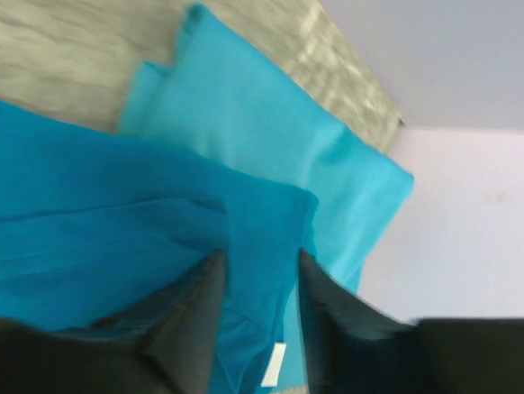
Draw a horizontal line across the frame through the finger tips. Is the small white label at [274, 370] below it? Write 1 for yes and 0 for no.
1.
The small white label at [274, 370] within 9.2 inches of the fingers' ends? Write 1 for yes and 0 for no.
1
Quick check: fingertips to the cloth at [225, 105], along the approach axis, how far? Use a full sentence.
The remaining forward travel before the fingers are even with the cloth at [225, 105] is 7.0 centimetres.
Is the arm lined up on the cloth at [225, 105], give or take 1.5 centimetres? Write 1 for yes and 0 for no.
0
